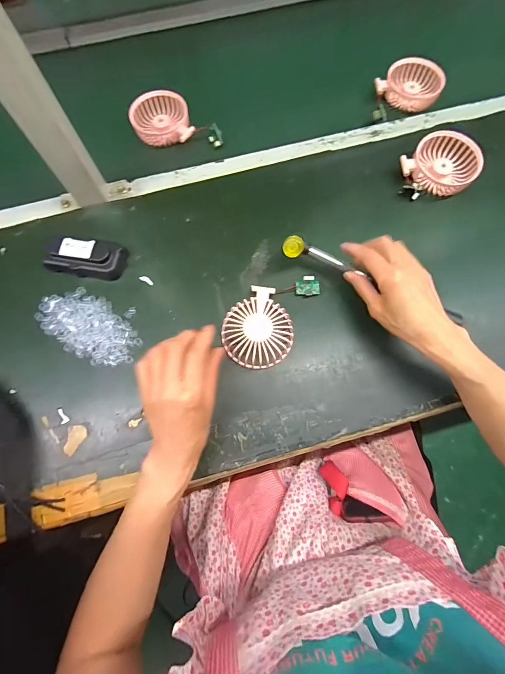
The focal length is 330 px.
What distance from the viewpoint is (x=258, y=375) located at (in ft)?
1.352

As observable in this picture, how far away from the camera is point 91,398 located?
1.330 ft

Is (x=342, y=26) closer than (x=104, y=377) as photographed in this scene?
No

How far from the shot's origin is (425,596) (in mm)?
253

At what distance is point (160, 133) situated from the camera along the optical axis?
526mm

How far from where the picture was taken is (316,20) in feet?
2.937

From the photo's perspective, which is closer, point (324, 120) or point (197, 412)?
point (197, 412)

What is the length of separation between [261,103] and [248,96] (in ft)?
0.167

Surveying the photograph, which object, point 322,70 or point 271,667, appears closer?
point 271,667

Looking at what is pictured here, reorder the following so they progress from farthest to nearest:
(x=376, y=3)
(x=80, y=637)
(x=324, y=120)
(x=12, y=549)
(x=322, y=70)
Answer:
(x=324, y=120) > (x=322, y=70) > (x=376, y=3) > (x=12, y=549) > (x=80, y=637)

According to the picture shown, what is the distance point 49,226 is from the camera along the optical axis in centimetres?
47.6

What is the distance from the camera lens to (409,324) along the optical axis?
0.357 metres

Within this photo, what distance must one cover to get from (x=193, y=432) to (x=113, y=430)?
0.415 feet

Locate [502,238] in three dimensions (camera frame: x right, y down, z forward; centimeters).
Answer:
(35.9, -14.1, 47.7)

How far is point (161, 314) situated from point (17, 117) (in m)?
0.255

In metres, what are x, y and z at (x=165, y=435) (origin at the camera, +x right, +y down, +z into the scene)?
(-0.086, 0.097, 0.330)

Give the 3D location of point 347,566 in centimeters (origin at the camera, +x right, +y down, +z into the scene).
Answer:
(9.0, 21.6, 31.3)

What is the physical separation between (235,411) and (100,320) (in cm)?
20.8

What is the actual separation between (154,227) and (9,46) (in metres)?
0.216

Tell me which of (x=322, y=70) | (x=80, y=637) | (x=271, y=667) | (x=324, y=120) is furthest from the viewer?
(x=324, y=120)

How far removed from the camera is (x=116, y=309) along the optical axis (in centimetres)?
43.5

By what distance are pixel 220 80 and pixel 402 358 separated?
1.005 meters

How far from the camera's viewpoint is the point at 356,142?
524 millimetres
